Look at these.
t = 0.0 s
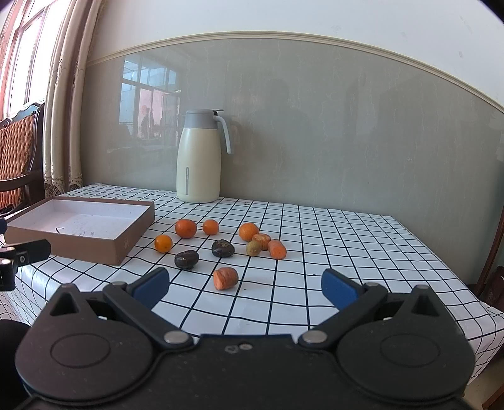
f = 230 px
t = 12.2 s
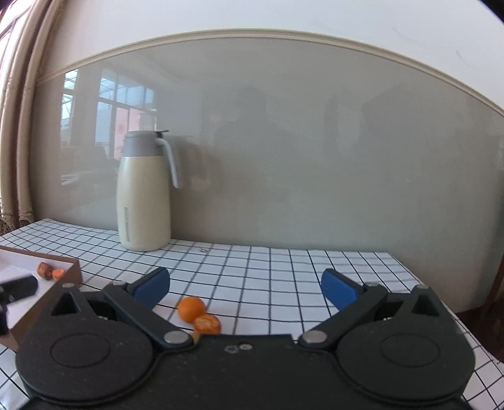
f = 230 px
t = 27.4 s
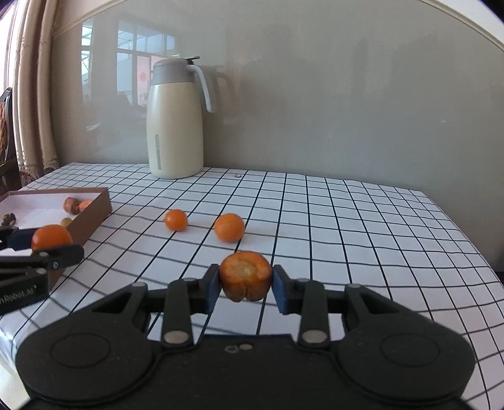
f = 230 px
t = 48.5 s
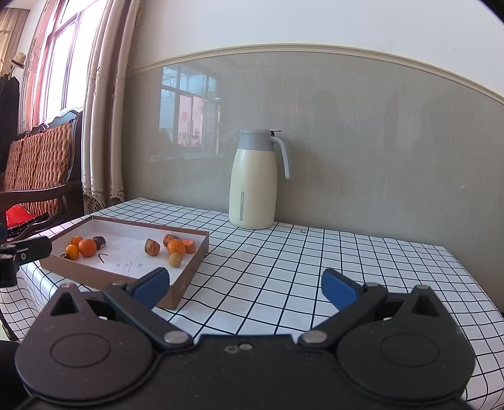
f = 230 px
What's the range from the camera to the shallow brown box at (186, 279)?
Roughly 368 millimetres.

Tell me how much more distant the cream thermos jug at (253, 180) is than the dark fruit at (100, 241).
Roughly 159 millimetres.

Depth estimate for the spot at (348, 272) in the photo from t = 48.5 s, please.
Roughly 456 millimetres.

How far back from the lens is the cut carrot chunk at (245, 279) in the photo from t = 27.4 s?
Roughly 132 millimetres.

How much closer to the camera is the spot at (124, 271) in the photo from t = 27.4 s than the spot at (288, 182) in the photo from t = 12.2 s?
314 millimetres.

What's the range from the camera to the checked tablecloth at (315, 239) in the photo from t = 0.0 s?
Roughly 500 millimetres.

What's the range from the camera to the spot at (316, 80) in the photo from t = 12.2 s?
Roughly 502 millimetres.

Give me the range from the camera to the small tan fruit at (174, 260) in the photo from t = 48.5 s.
Roughly 428 millimetres.

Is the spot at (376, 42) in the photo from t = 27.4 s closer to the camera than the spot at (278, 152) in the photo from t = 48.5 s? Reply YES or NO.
YES.

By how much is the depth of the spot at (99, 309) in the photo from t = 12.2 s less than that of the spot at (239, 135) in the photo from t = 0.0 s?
648 millimetres.

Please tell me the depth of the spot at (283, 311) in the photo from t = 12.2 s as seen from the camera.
Roughly 339 millimetres.

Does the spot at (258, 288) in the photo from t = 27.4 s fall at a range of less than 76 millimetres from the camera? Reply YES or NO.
NO.

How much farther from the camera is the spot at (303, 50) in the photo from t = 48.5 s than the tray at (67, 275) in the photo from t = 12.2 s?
290 millimetres.

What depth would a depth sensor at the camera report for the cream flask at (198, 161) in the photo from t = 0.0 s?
Roughly 643 millimetres.

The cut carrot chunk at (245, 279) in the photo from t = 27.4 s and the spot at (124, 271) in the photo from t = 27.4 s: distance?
Roughly 191 millimetres.

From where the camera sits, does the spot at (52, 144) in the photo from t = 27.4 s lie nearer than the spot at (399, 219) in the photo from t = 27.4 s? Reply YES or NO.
NO.

